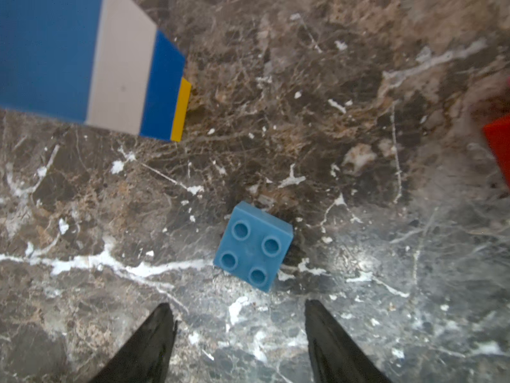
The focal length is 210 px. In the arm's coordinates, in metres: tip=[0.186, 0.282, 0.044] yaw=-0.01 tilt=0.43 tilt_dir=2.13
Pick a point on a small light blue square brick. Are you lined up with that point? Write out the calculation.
Small light blue square brick: at (252, 246)
Where the gripper would land: (248, 292)
Error right in the image ~ 0.002 m
Error up in the image ~ 0.023 m
Image right, in the arm's axes = (cos(yaw), sin(yaw)) = (cos(-0.01), sin(-0.01)) = (1.000, -0.010)
Image up, in the arm's axes = (-sin(yaw), cos(yaw)) = (0.010, 1.000)
Move = error right * image right + error up * image up = 0.002 * (1.000, -0.010) + 0.023 * (0.010, 1.000) = (0.002, 0.023) m
Target = tip + move = (0.186, 0.282) + (0.002, 0.023) = (0.188, 0.305) m
Distance to move = sqrt(0.002**2 + 0.023**2) = 0.023 m
Lined up (within 0.02 m)? 0.023 >= 0.02, so no
